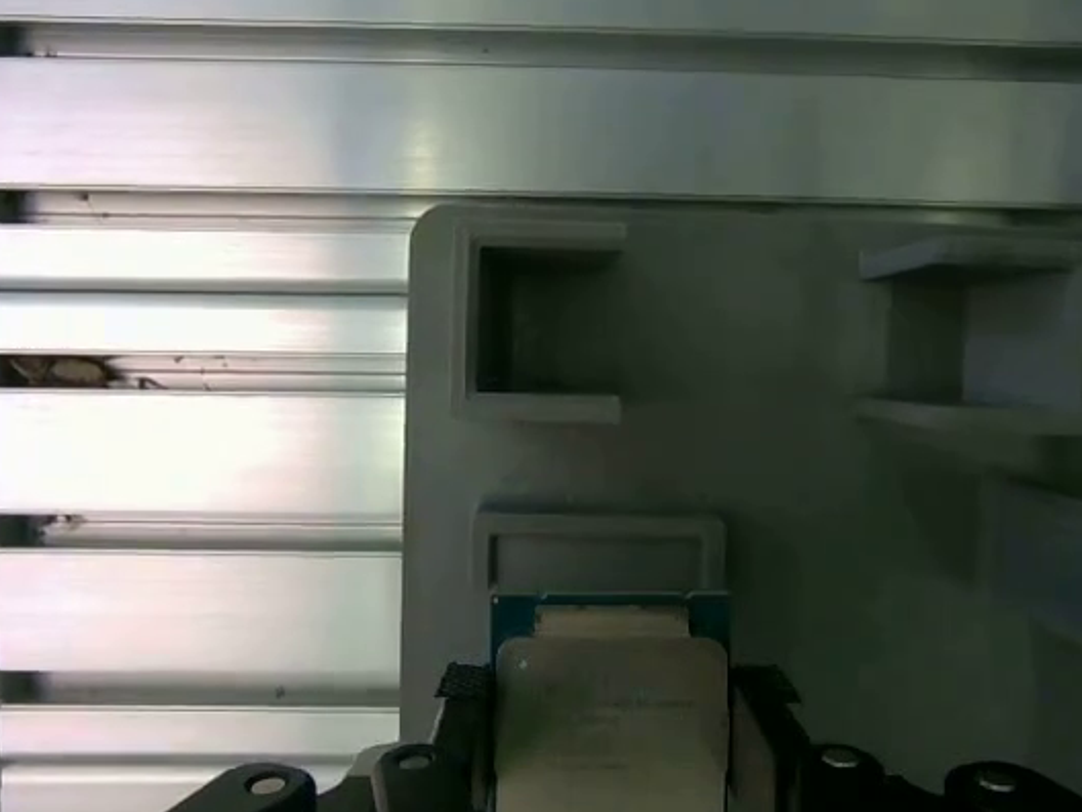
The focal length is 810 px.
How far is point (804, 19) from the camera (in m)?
0.196
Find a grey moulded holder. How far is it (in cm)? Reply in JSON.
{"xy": [988, 349], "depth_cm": 18.6}
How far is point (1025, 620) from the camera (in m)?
0.201
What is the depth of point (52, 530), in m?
0.201
